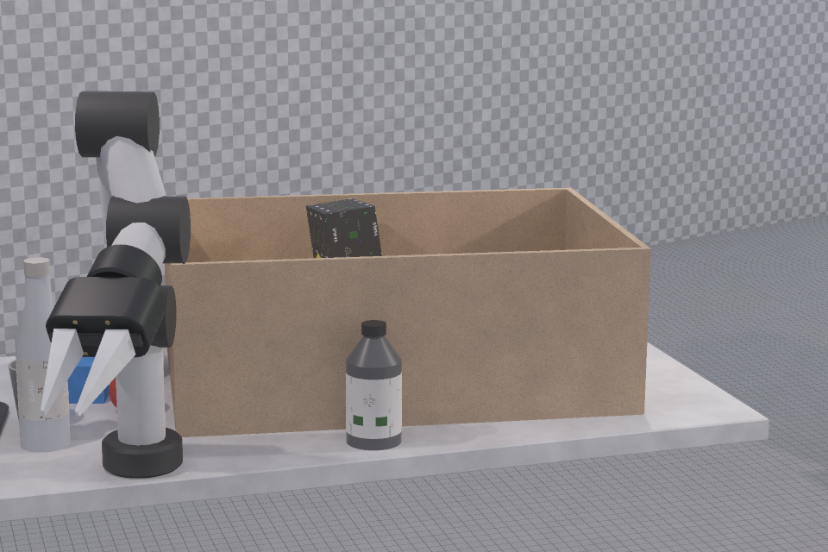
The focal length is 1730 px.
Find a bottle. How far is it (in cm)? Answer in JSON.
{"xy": [34, 366], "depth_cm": 205.7}
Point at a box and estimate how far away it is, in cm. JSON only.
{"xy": [343, 229], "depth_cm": 225.2}
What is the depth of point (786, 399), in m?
4.769
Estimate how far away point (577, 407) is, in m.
2.217
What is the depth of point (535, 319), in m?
2.178
